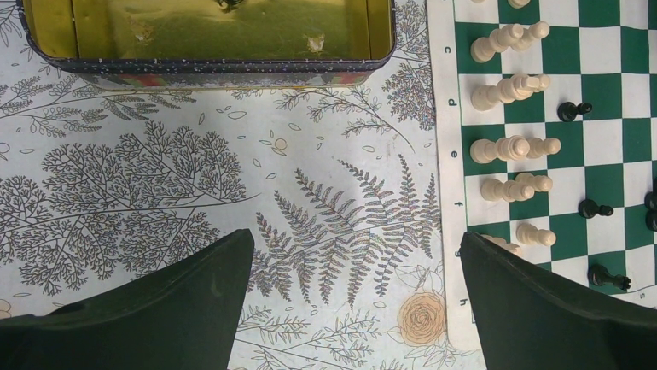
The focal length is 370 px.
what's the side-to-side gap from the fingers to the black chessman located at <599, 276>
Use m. 0.196 metres to the right or so.
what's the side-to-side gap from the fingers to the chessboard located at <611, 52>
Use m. 0.205 metres to the right or so.
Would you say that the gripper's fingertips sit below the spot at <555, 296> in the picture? No.
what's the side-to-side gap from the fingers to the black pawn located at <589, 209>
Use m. 0.184 metres to the right or so.
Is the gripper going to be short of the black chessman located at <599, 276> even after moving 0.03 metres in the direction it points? Yes
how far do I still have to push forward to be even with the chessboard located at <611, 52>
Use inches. The chessboard located at <611, 52> is 7.8 inches ahead.
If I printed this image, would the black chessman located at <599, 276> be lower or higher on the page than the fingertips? In the image, the black chessman located at <599, 276> appears lower than the fingertips.
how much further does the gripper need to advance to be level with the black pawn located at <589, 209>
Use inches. Around 3.8 inches forward.
